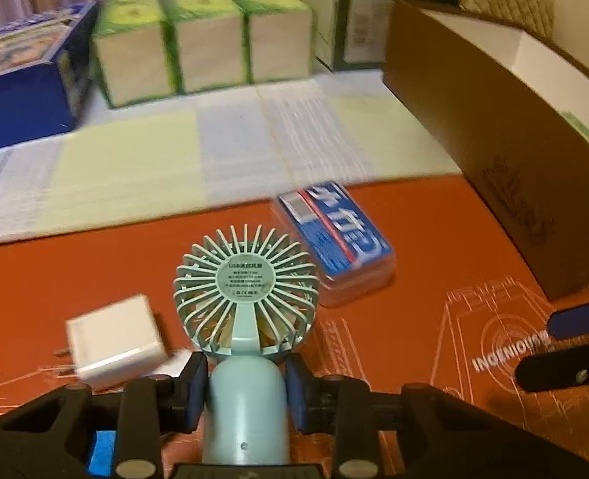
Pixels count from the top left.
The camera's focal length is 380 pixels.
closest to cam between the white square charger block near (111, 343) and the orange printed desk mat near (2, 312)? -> The white square charger block
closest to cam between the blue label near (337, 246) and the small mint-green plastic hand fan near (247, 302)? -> The small mint-green plastic hand fan
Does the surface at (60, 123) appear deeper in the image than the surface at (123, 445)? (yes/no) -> Yes
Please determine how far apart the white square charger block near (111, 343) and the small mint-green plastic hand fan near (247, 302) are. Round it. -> 0.09 metres
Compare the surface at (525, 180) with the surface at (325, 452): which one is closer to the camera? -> The surface at (325, 452)
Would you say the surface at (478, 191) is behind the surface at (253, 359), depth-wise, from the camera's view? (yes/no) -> Yes
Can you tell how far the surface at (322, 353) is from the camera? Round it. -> 0.22 metres
